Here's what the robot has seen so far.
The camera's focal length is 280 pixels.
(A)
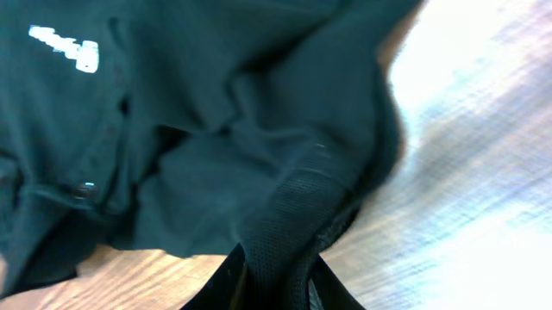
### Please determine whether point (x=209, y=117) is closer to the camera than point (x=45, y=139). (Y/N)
Y

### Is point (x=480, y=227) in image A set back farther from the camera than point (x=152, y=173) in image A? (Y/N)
N

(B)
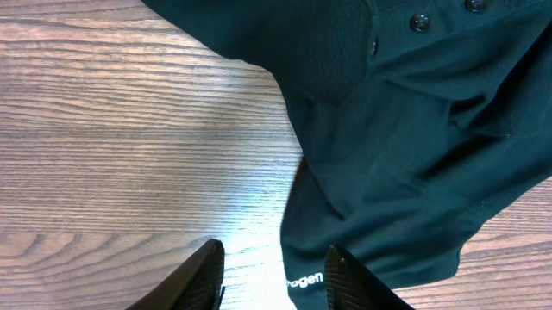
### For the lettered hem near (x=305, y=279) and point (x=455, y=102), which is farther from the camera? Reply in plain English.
I'd go with the lettered hem near (x=305, y=279).

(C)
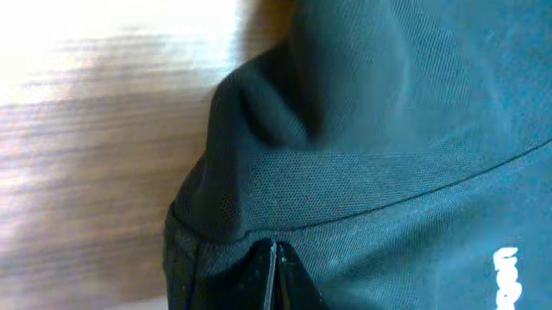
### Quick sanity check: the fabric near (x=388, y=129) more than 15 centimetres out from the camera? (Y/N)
N

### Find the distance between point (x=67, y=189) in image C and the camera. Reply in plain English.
Roughly 8.2 centimetres.

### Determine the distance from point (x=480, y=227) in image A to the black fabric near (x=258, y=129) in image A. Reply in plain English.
Straight line: 10.5 centimetres.

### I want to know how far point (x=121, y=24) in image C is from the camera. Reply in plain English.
8.1 centimetres or so.

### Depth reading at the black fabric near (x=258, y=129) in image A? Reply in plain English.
I'd say 13.7 centimetres.

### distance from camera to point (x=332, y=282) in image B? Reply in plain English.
Approximately 8.7 centimetres.

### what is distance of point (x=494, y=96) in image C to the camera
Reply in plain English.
Roughly 11.5 centimetres.

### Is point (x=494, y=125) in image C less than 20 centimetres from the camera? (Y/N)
Y

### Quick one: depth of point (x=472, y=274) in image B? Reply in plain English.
Somewhere near 25.2 centimetres.

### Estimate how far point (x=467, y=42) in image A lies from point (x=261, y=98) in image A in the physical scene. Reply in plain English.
approx 8.9 centimetres

